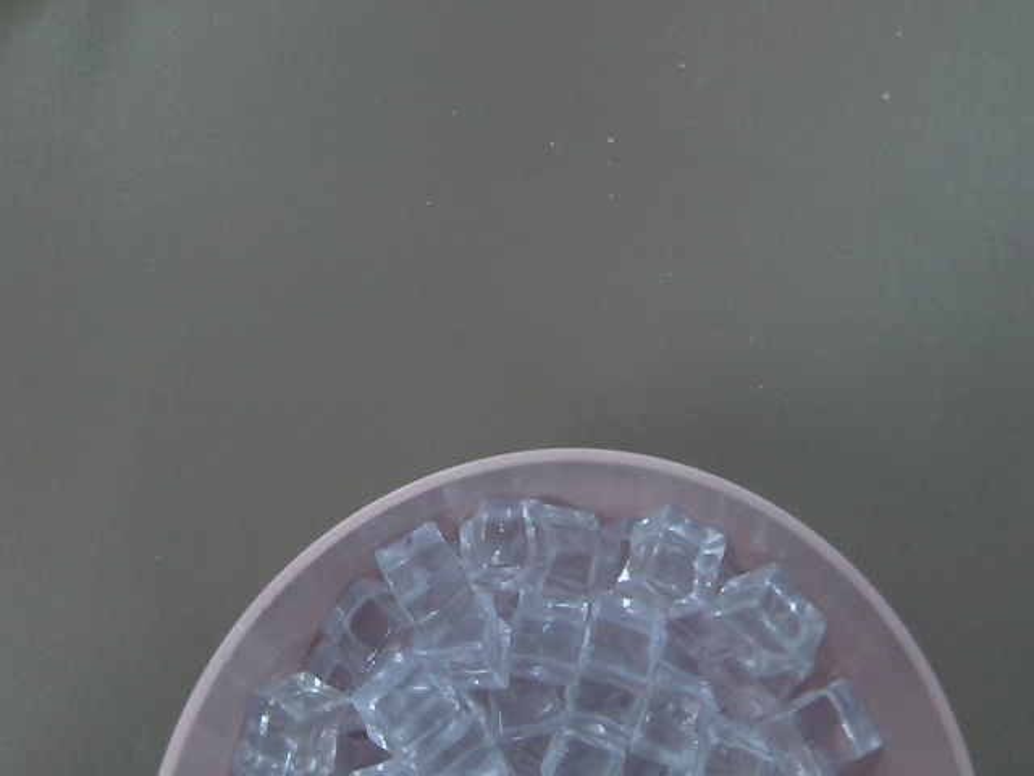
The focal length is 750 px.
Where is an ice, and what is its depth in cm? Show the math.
Pixel: (288, 739)
Opposite edges: (246, 717), (336, 742)
Size in the image = sqrt((336 - 246)^2 + (742 - 717)^2) = 93 px
Real size: about 2.6 cm
Distance from the camera = focal length * real size / size in the image = 750 * 2.6 / 93 = 21.0 cm
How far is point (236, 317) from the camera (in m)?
0.29
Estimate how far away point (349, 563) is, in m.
0.20
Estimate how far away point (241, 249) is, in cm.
29.5
